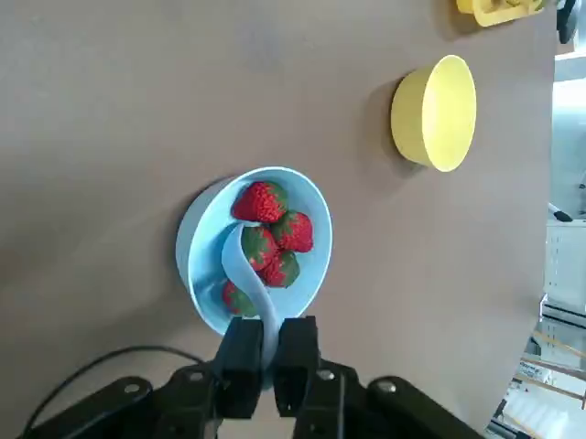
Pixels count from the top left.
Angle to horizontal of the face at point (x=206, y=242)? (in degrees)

12°

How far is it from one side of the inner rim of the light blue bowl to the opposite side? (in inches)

4.3 in

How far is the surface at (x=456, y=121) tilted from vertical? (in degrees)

19°

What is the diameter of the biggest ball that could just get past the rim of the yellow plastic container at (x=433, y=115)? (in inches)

4.4 in

